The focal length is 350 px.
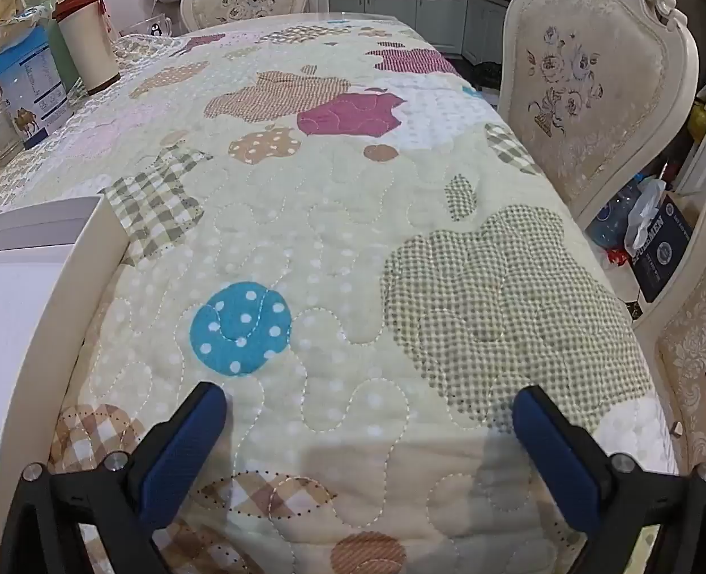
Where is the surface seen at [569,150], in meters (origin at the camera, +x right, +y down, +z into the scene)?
(0.376, -0.240, 0.485)

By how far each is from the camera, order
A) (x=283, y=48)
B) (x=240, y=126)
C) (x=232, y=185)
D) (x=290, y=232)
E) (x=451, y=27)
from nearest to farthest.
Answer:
(x=290, y=232), (x=232, y=185), (x=240, y=126), (x=283, y=48), (x=451, y=27)

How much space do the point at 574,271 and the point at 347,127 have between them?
0.556ft

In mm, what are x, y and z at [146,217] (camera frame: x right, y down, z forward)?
(-120, -40, 173)

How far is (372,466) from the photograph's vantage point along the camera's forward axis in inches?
3.85

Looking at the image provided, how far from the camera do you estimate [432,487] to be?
0.303 feet

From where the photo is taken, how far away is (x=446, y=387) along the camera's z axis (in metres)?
0.113

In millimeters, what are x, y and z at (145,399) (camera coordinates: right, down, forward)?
(-80, 43, 111)

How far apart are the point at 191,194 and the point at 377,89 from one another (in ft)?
0.591

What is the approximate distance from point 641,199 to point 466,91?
1215 millimetres

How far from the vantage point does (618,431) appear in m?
0.093

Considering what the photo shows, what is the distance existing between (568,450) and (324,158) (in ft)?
0.617

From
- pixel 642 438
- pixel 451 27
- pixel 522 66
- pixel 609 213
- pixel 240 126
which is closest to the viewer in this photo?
pixel 642 438

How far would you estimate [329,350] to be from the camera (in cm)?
12.3

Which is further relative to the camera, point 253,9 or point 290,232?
point 253,9

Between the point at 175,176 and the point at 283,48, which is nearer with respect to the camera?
the point at 175,176

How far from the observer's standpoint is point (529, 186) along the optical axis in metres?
0.175

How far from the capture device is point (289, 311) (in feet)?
0.438

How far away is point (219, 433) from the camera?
103 mm

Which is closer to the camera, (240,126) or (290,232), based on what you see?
(290,232)

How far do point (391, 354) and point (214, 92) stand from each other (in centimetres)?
31.4

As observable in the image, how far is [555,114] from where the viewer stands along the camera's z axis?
498 mm

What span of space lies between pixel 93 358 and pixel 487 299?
0.569ft
